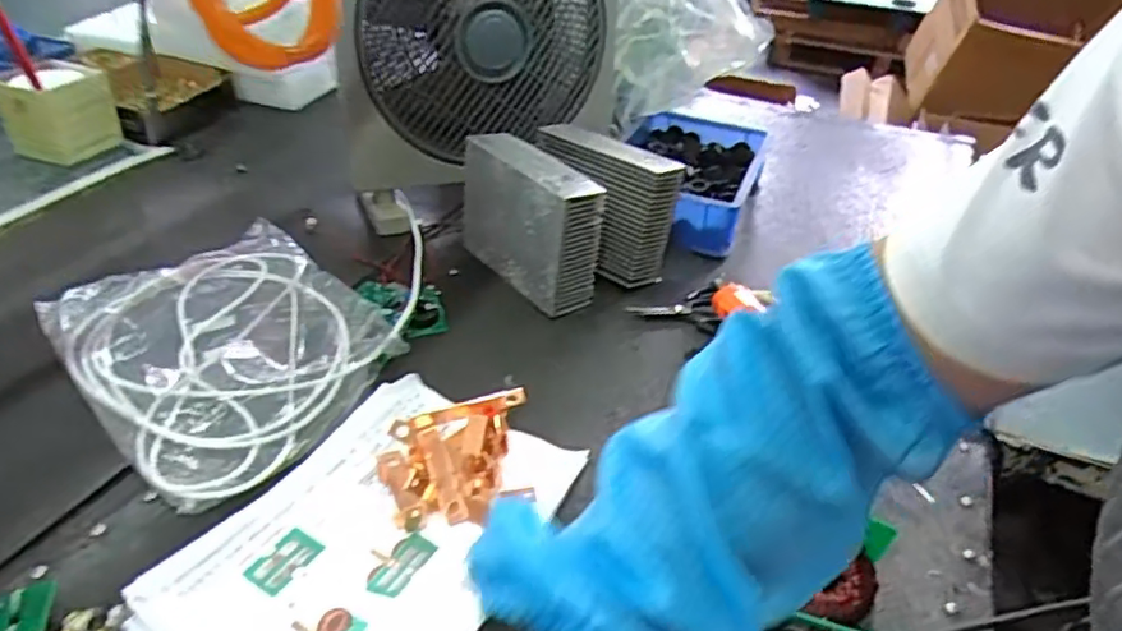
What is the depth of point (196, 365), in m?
0.761
